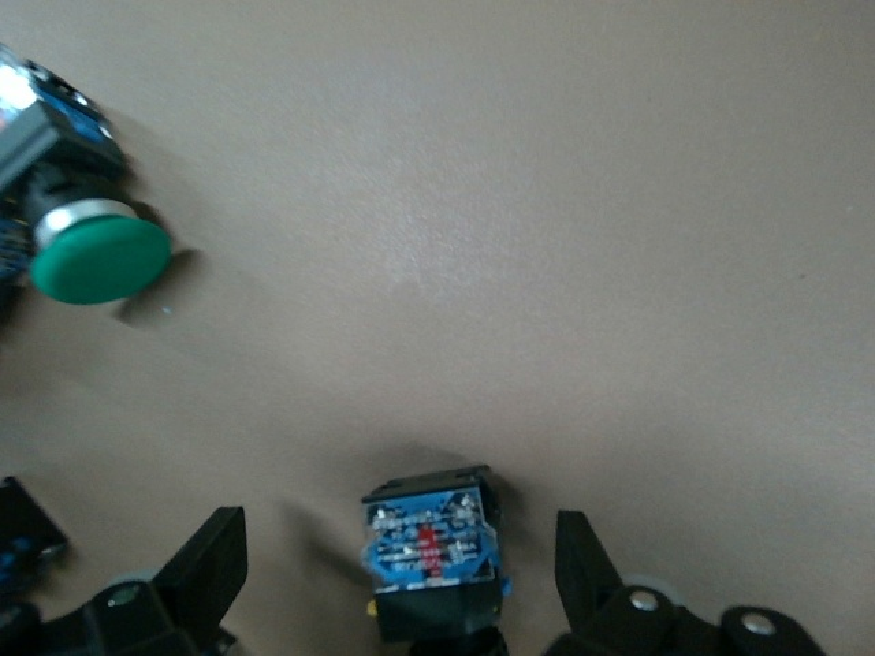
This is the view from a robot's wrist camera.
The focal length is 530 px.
Are the gripper fingertips closer than 0.6 inches to the blue-based switch @ (425, 552)? Reply YES or NO.
Answer: NO
